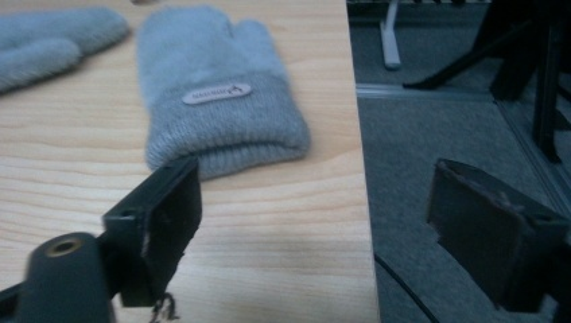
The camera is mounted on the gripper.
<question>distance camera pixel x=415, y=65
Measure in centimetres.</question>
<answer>Close to 120.2 centimetres.</answer>
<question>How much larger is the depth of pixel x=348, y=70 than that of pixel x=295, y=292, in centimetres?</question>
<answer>It's 10.7 centimetres farther away.</answer>
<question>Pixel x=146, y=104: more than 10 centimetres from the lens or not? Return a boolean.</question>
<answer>true</answer>
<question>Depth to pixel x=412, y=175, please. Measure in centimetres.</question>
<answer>Roughly 90.8 centimetres.</answer>
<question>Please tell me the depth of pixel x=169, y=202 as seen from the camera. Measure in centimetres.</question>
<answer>Estimated at 7.3 centimetres.</answer>
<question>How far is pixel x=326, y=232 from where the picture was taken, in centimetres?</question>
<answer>Roughly 13.2 centimetres.</answer>
